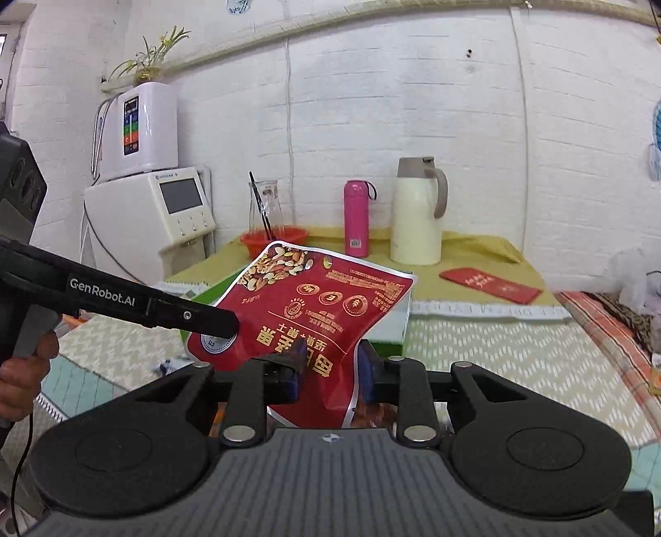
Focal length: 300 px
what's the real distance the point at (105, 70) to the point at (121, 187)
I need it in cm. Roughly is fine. 64
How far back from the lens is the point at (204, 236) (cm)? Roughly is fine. 96
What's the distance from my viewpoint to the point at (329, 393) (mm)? 127
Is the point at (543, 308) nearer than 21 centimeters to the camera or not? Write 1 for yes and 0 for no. 0
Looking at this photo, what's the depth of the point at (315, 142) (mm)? 806
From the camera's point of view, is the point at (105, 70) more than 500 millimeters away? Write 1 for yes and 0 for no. 1
